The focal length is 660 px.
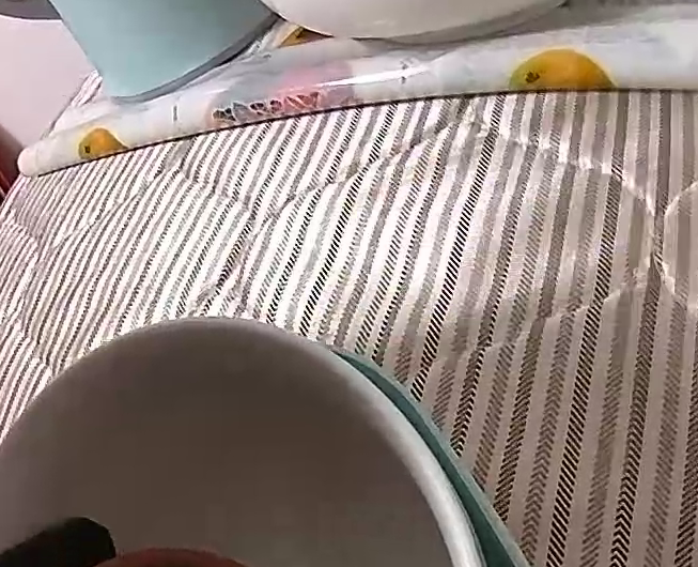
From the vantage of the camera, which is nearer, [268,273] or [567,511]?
[567,511]

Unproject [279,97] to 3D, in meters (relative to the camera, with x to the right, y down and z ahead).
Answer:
(-0.033, -0.085, 0.290)

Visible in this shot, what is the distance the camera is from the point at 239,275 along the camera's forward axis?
10.09 inches

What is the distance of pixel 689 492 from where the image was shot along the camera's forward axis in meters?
0.14

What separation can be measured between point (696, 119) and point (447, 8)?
101 millimetres

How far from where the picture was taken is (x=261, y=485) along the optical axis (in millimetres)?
133

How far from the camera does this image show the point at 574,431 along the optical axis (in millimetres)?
163

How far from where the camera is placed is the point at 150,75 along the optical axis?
0.37m

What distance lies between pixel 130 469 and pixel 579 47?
0.20 meters

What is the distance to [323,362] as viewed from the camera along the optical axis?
0.11 meters

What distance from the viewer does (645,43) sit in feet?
0.70

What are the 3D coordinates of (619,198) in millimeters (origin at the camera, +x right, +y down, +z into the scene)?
(86, -31, 203)

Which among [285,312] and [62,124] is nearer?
[285,312]

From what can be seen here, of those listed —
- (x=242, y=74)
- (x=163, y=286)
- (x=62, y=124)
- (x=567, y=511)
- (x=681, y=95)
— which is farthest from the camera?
(x=62, y=124)

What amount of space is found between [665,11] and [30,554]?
0.28 m

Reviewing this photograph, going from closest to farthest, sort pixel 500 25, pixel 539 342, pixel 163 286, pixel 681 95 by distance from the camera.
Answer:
pixel 539 342
pixel 681 95
pixel 500 25
pixel 163 286

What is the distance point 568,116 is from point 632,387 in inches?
4.59

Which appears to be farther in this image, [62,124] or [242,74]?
[62,124]

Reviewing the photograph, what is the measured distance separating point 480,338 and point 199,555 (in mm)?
111

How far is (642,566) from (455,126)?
0.18m

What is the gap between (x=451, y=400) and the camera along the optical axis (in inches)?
7.23

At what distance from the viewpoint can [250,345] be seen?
12.2cm

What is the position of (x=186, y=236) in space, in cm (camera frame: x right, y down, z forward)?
(-7.2, -2.3, 28.6)
